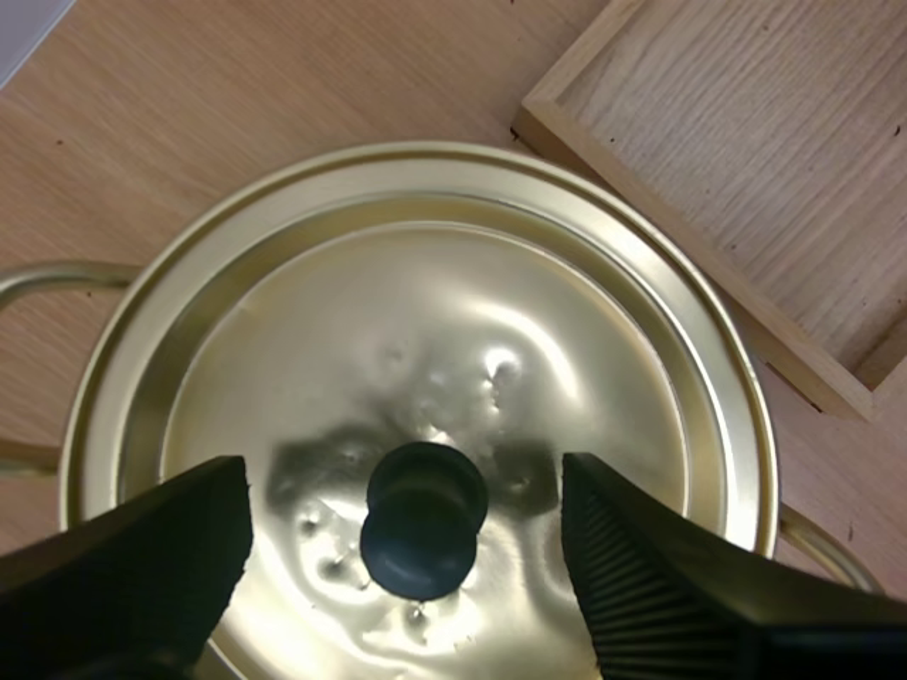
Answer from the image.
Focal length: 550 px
(1) Before I do anything, I need to know how wide the dark knob is. Measure in mm. No need to be exact. Just the number.
Solution: 22
(2) Before I go further, how long is the dark knob in mm? No need to be exact. Just the number.
Solution: 33
(3) Tell me how far into the scene the lid sits, measured from the camera. Measure in mm. No need to be exact. Just the number.
Solution: 135
(4) Taking depth into account, what's the distance between the dark knob located at (427, 489) and the lid located at (383, 298) in mm? No need to be exact. Just the number.
Solution: 49
